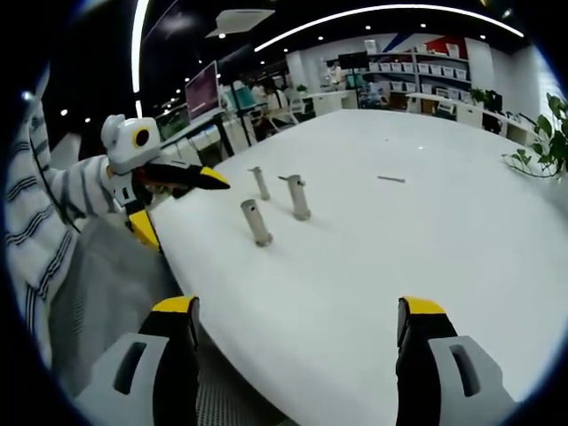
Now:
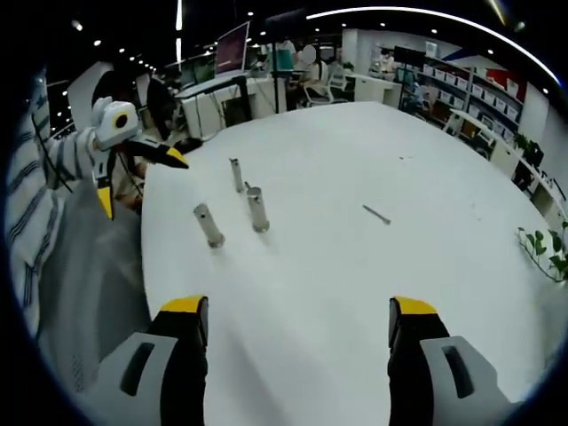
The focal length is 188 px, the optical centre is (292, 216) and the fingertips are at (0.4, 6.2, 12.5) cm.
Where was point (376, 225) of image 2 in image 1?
[395, 186]
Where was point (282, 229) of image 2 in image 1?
[324, 212]
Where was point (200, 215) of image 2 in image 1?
[249, 208]
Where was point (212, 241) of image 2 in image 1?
[261, 241]
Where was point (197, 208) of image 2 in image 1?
[244, 203]
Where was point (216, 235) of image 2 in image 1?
[264, 234]
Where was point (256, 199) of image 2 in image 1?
[299, 183]
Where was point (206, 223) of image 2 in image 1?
[253, 220]
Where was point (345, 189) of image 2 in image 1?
[356, 171]
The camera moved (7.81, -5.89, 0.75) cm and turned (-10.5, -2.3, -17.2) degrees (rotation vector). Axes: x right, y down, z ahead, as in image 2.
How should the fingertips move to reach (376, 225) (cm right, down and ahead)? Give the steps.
Same point in image 1: (395, 186)
Lens distortion: too large to triangulate
Depth by eye ≈ 26.3 cm
Right of the camera ≈ 12.5 cm
Down from the camera ≈ 1.3 cm
From the fingertips = (right, down, depth) - fingertips = (12.5, 1.3, 26.3) - (0.4, 6.2, 12.5) = (12.1, -4.9, 13.8) cm
Between the fingers? no
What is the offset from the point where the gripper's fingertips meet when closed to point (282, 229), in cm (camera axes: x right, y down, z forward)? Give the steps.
Same point in image 1: (324, 212)
Lens distortion: small
Without the rotation = (324, 212) rotated by (10.5, 2.3, 17.2) degrees = (337, 189)
Shift in x = 337 - 282 = 55 px
Pixels from centre = 337 - 292 = 45 px
Depth = (focal length * move right - pixels from centre * move ahead) / shift = (188 * 7.81 - 45 * 0.75) / 55 = (1468.28 - 33.75) / 55 = 1434.53 / 55 = 26.1 cm
Right of the camera = (x - centre x) * depth / focal length = (282 - 292) * 26.1 / 188 = -1.4 cm
Down from the camera = (y - centre y) * depth / focal length = (229 - 216) * 26.1 / 188 = 1.8 cm
From the fingertips = (right, down, depth) - fingertips = (-1.4, 1.8, 26.1) - (0.4, 6.2, 12.5) = (-1.8, -4.4, 13.6) cm
Between the fingers? no
